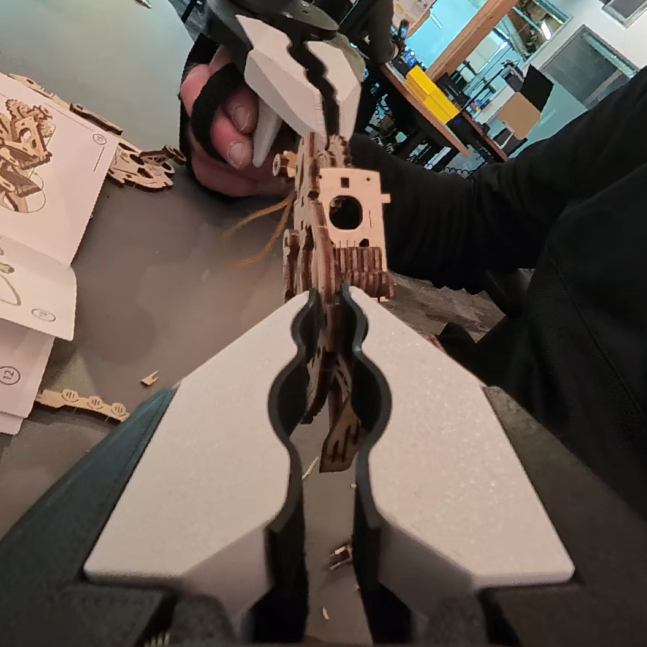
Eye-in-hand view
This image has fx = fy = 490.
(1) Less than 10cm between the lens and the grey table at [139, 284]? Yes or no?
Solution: no
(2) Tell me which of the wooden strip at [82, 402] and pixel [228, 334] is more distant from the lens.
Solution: Pixel [228, 334] is farther.
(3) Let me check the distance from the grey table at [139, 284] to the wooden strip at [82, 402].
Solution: The distance is about 0.082m.
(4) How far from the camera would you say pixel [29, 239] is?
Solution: Roughly 0.205m from the viewpoint.
